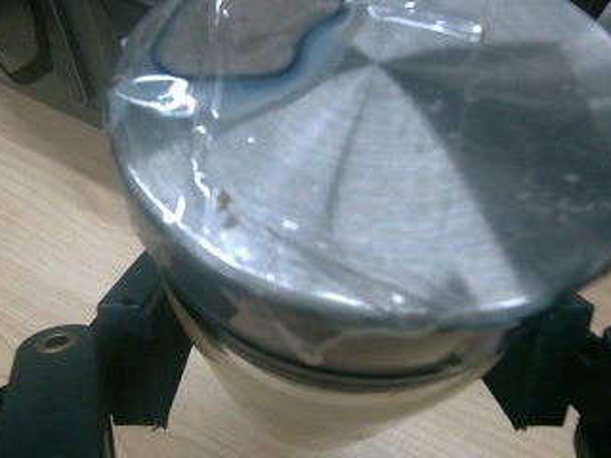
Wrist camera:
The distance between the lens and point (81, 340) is 6.4 cm.
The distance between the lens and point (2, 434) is 4.8 cm.
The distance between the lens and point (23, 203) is 24.1 cm.
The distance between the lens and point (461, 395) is 20.6 cm.
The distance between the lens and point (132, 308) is 6.9 cm.
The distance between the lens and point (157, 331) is 7.4 cm.
